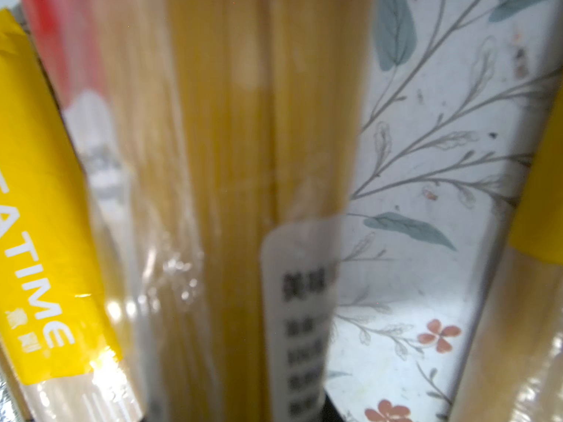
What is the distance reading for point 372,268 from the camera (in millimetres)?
114

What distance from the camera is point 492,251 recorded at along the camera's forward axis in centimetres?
10.9

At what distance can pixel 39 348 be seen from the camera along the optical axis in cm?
10.5

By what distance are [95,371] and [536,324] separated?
0.576 feet

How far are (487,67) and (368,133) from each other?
0.041 m

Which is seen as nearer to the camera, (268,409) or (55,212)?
(268,409)

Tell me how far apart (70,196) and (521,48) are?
7.00 inches

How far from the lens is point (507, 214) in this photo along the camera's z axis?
105mm

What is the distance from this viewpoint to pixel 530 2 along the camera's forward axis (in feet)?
0.295

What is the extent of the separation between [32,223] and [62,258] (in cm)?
1.9

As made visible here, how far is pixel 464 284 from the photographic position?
113 mm

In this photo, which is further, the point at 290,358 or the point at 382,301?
the point at 382,301

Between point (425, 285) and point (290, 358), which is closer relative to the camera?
point (290, 358)

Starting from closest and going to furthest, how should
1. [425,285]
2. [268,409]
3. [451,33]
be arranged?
1. [268,409]
2. [451,33]
3. [425,285]

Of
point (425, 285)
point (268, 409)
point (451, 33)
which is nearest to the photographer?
point (268, 409)

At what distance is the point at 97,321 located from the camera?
10.6 centimetres

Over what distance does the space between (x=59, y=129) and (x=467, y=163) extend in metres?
0.168

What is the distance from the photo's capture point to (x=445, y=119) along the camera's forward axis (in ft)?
0.324

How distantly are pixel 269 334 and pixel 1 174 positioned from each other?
0.408 feet

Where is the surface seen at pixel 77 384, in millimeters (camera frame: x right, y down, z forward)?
(-100, 80, 110)

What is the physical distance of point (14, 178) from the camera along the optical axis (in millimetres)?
88

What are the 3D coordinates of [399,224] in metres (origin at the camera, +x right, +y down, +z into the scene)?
(0.046, 0.005, 0.109)

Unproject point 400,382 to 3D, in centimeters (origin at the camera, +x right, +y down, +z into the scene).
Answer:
(5.3, 7.3, 12.5)
